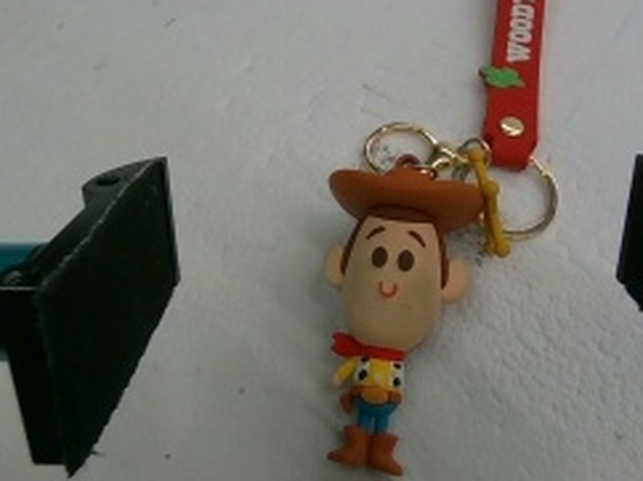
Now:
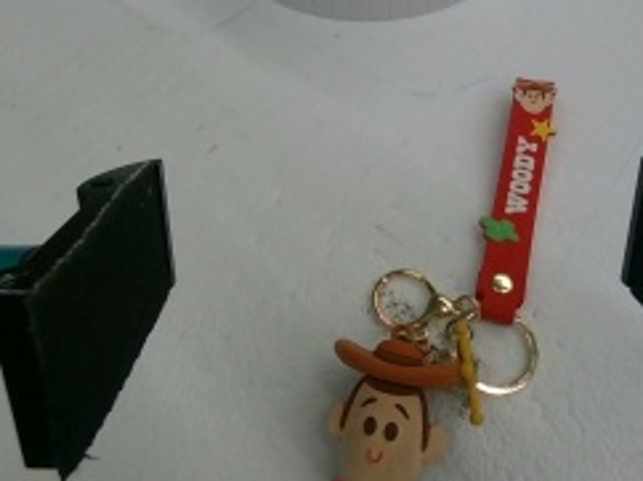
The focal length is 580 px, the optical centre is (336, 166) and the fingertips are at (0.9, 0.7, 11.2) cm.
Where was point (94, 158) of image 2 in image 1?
[29, 36]
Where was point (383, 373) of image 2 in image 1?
[393, 195]
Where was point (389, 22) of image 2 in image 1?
out of view
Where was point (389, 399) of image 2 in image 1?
[400, 227]
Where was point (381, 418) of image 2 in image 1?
[392, 247]
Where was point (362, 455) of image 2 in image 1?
[372, 291]
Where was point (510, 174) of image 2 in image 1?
[508, 23]
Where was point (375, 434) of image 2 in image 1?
[387, 265]
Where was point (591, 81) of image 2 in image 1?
out of view
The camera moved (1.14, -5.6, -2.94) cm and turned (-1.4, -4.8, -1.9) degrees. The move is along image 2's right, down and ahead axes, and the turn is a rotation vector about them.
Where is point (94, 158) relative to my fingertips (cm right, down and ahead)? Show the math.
Match in image 1: (29, 36)
Lens distortion: small
Corrected for the turn = (29, 36) rotated by (1.4, 4.8, 1.9) degrees = (92, 17)
Parallax in y = 17 - 158 = -141 px
Pixels from centre = 17 - 166 = -149 px
Depth = (focal length * move down - pixels from centre * move ahead) / parallax = (580 * (-5.6) - (-149) * (-2.94)) / (-141) = (-3248 - 438.06) / (-141) = -3686.06 / (-141) = 26.1 cm
Right of the camera = (x - centre x) * depth / focal length = (94 - 336) * 26.1 / 580 = -10.9 cm
Down from the camera = (y - centre y) * depth / focal length = (158 - 166) * 26.1 / 580 = -0.4 cm
Offset = (right, down, depth) - fingertips = (-10.9, -0.4, 26.1) - (0.9, 0.7, 11.2) = (-11.8, -1.1, 14.9) cm
Would the fingertips close on that exact spot? no
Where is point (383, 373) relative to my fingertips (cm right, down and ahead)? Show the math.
Match in image 1: (393, 195)
Lens distortion: small
Corrected for the turn = (393, 195) rotated by (1.4, 4.8, 1.9) degrees = (442, 184)
Parallax in y = 184 - 373 = -189 px
Pixels from centre = 184 - 166 = 18 px
Depth = (focal length * move down - pixels from centre * move ahead) / parallax = (580 * (-5.6) - 18 * (-2.94)) / (-189) = (-3248 - (-52.92)) / (-189) = -3195.08 / (-189) = 16.9 cm
Right of the camera = (x - centre x) * depth / focal length = (383 - 336) * 16.9 / 580 = 1.4 cm
Down from the camera = (y - centre y) * depth / focal length = (373 - 166) * 16.9 / 580 = 6.0 cm
Offset = (right, down, depth) - fingertips = (1.4, 6.0, 16.9) - (0.9, 0.7, 11.2) = (0.5, 5.3, 5.7) cm
Would the fingertips close on that exact spot? no
